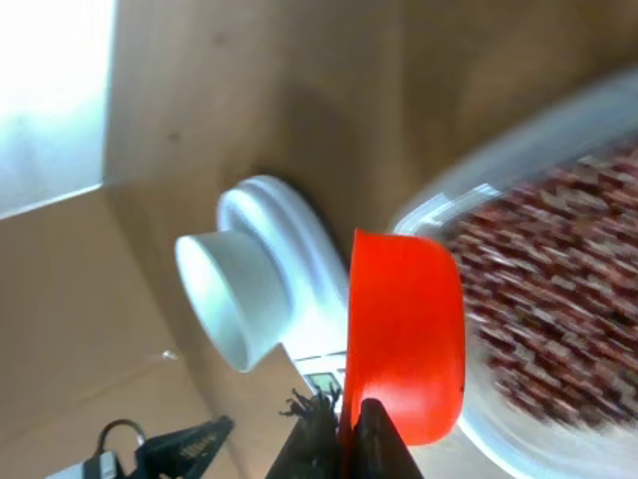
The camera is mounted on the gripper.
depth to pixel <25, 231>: 42.6 in.
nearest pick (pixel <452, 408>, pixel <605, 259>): Pixel <452, 408>.
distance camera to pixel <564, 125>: 4.6 in.
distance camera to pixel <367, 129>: 11.6 in.
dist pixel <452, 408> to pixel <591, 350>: 3.4 in.
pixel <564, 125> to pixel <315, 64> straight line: 8.7 in.
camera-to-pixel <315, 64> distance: 12.3 in.
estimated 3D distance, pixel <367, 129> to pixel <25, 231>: 40.3 in.
